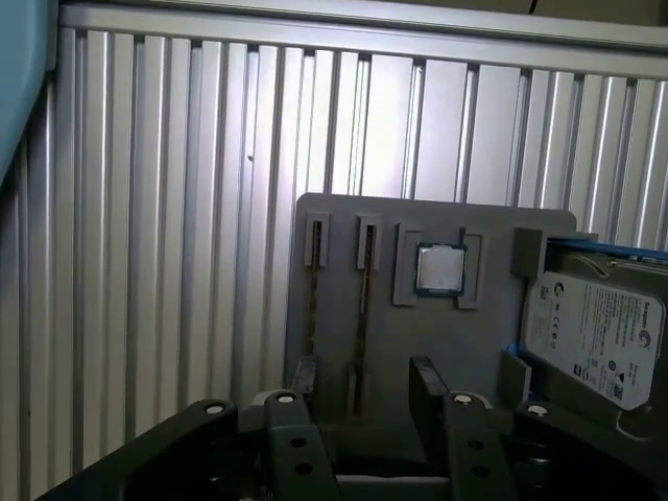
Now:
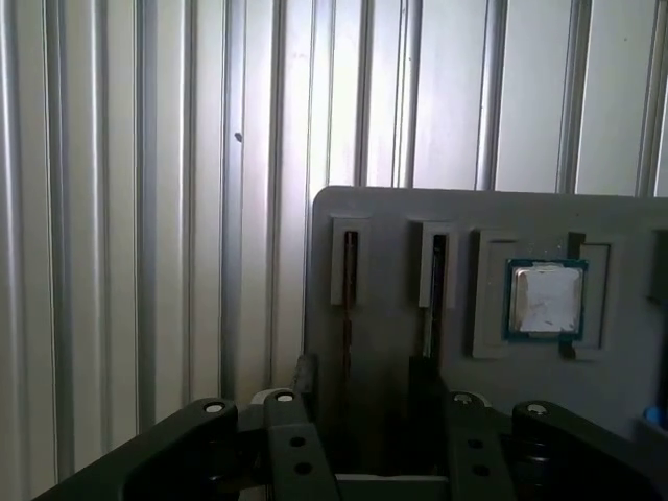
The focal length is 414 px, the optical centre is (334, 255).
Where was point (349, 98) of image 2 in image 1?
[321, 136]
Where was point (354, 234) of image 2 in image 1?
[319, 223]
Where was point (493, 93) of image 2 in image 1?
[414, 136]
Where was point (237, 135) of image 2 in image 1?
[249, 158]
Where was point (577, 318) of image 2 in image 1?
[460, 282]
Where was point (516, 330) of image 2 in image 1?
[420, 287]
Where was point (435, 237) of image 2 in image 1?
[368, 226]
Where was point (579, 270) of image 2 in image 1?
[462, 251]
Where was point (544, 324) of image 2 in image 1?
[438, 284]
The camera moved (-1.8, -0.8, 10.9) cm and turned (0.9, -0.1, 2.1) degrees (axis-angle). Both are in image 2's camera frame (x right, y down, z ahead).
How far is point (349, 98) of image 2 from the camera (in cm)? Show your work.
Same point in image 1: (321, 136)
Lens distortion: small
Without the rotation = (321, 136) rotated by (-0.9, 0.1, -2.1) degrees = (318, 144)
Disparity in y = 144 - 98 = 46 px
Pixels from centre = 144 - 255 = -111 px
Depth = (focal length · move down - pixels from centre · move ahead) / disparity = (414 · (-0.8) - (-111) · 10.9) / 46 = (-331.2 - (-1209.9)) / 46 = 878.7 / 46 = 19.1 cm
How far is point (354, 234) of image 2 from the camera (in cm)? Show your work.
Same point in image 1: (319, 223)
Lens distortion: small
Without the rotation = (319, 223) rotated by (-0.9, 0.1, -2.1) degrees = (319, 230)
Disparity in x = 319 - 354 = -35 px
Pixels from centre = 319 - 334 = -15 px
Depth = (focal length · move right - pixels from centre · move ahead) / disparity = (414 · (-1.8) - (-15) · 10.9) / (-35) = (-745.2 - (-163.5)) / (-35) = -581.7 / (-35) = 16.6 cm
